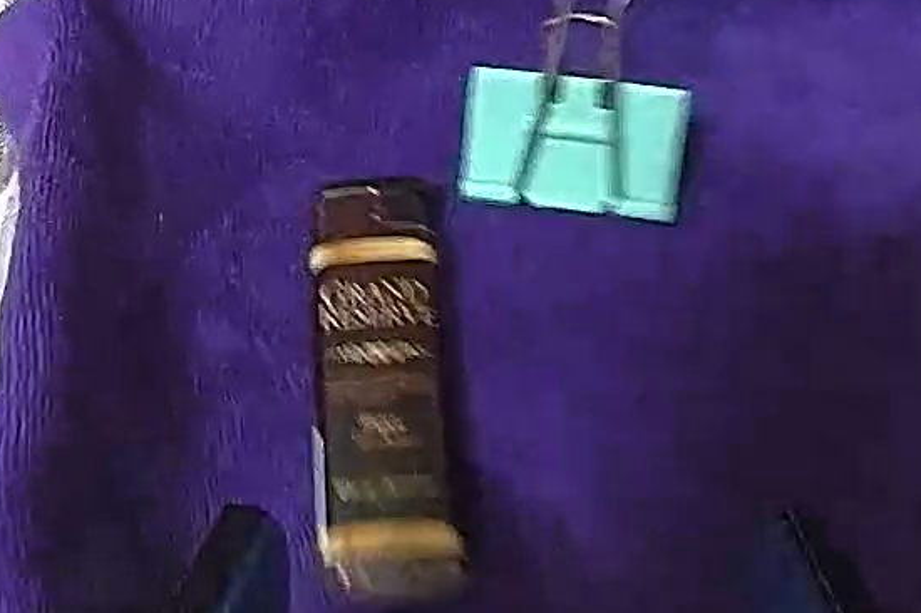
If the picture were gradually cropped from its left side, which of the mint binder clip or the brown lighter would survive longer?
the mint binder clip

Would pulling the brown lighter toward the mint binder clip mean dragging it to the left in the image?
no

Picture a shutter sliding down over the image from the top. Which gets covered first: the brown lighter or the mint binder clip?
the mint binder clip

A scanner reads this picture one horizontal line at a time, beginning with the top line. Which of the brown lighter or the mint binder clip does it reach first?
the mint binder clip

